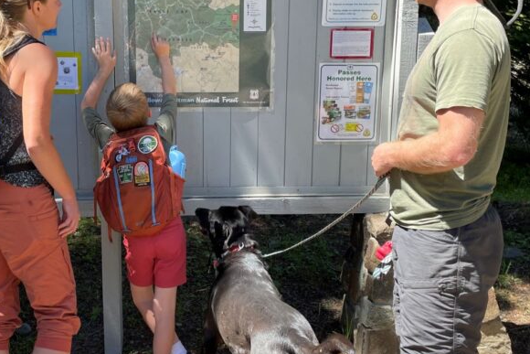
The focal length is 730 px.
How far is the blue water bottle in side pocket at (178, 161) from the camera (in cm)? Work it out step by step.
Edge pixels: (177, 145), (177, 175)
Actual span ≈ 14.3 cm
Span in pixels = 175 − 145 = 30 px
Distance from the camera = focal length × actual span / span in pixels = 730 × 14.3 / 30 = 348.0 cm
